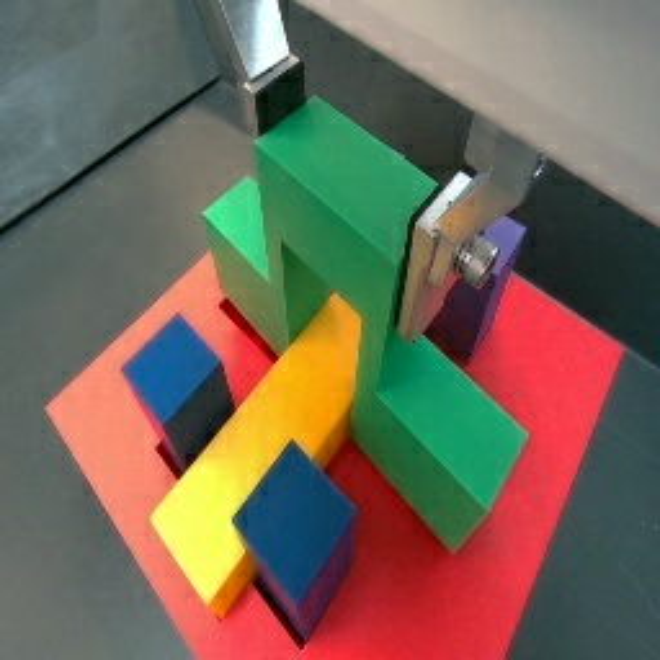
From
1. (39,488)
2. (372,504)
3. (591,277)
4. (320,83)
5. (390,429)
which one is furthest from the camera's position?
(320,83)

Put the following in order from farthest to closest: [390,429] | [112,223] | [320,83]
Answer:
[320,83] → [112,223] → [390,429]

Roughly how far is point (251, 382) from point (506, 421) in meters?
0.129

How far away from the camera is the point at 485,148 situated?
0.098 m

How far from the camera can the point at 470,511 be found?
0.486 ft

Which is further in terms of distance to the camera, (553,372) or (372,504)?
(553,372)

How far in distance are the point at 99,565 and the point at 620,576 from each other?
0.295 metres

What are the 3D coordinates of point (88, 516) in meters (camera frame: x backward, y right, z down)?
(-0.244, -0.143, 0.086)

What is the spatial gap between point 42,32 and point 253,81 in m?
0.380

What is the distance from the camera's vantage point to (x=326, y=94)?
394mm

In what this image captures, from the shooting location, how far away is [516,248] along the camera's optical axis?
197 mm

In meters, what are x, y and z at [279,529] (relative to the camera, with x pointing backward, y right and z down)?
(-0.132, -0.014, 0.050)

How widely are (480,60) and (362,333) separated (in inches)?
3.46

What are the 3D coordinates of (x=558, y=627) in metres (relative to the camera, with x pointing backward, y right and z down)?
(-0.212, 0.125, 0.119)

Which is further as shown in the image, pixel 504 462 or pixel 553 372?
pixel 553 372

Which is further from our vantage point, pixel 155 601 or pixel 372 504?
pixel 155 601

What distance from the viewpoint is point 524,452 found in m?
0.200

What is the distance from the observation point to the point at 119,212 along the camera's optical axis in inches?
14.59

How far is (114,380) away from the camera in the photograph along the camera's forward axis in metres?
0.225

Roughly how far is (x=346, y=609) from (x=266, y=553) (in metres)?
0.061

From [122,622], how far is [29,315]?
205 mm

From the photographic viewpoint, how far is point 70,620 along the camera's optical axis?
0.219 m

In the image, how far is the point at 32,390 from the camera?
0.286 meters
